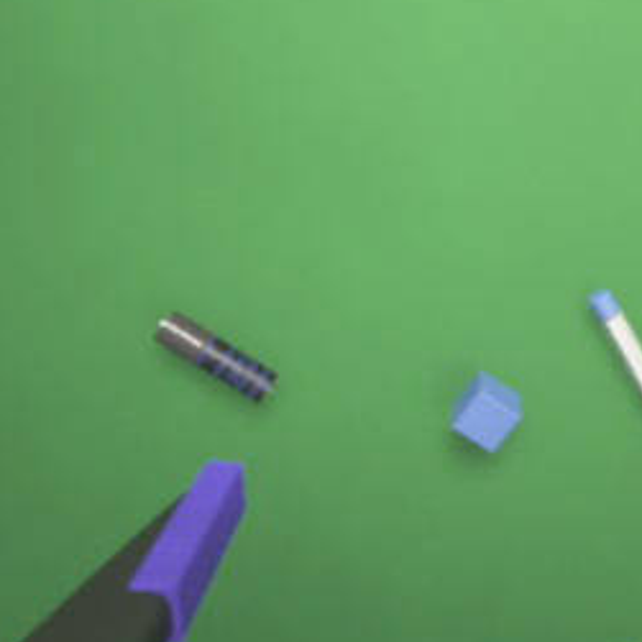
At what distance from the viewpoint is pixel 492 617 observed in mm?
339

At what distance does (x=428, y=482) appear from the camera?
1.046ft

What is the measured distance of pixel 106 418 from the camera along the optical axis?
13.32 inches

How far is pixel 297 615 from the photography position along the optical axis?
35.9cm

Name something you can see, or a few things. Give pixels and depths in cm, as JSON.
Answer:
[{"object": "block", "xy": [487, 413], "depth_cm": 27.8}, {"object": "battery", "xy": [216, 356], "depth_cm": 30.1}]
